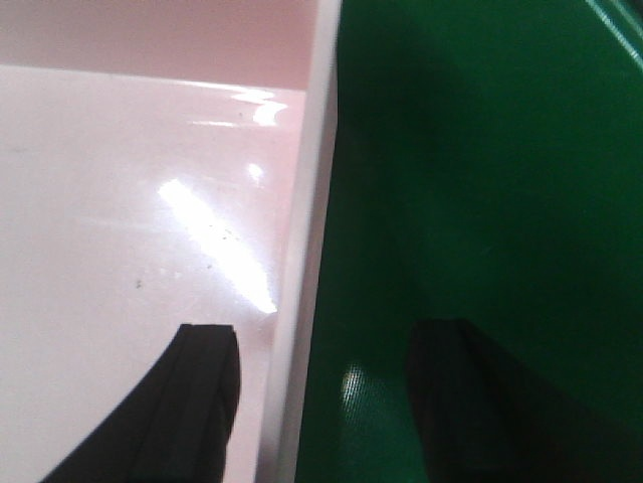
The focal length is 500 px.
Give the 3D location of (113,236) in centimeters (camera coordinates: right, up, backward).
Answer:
(-8.4, -0.4, -20.2)

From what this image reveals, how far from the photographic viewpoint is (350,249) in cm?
20.0

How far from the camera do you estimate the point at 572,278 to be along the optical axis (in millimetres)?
193

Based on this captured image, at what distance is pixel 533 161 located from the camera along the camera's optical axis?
19.9 centimetres

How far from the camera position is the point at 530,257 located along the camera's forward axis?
0.20m

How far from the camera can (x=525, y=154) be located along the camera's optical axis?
200 mm

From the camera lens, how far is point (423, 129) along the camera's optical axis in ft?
0.67

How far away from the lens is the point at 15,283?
0.20 meters

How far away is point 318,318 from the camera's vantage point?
0.655 feet

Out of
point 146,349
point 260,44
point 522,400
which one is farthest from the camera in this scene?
point 146,349

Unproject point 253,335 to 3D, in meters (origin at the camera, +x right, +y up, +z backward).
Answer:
(-0.026, -0.042, -0.194)

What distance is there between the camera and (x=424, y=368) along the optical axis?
97mm

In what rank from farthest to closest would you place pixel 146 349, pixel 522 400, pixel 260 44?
pixel 146 349, pixel 260 44, pixel 522 400

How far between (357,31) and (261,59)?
0.05 m

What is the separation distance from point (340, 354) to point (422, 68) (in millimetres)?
121

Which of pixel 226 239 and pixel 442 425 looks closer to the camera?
pixel 442 425

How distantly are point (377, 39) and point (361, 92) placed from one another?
2.3 cm

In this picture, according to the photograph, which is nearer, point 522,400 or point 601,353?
point 522,400

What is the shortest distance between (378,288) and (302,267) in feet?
0.29

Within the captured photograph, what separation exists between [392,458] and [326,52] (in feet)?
0.50

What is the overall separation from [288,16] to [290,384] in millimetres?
111

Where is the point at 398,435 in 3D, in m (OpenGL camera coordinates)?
(0.029, -0.080, -0.192)
